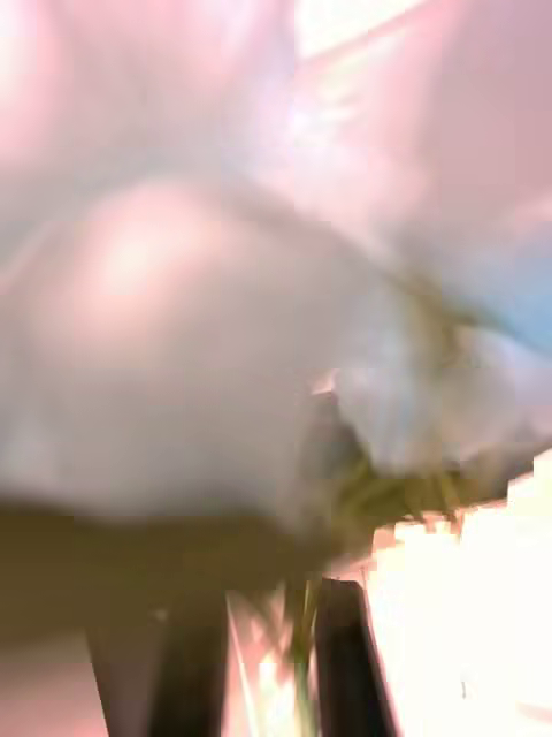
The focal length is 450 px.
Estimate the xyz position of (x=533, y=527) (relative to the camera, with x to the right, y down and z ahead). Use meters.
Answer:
(0.126, 0.078, 0.218)

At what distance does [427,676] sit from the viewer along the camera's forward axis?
26.3 centimetres

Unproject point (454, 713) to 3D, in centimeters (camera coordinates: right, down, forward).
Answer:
(10.5, 19.9, 25.8)

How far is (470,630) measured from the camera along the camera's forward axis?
0.244 m

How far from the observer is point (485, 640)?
24.1 centimetres

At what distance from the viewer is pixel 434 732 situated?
26.4cm

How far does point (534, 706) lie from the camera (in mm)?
235

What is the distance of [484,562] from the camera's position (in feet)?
0.763

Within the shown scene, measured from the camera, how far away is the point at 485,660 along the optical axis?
0.243 meters

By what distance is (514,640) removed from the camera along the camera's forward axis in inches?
9.19

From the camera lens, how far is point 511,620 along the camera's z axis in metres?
0.232
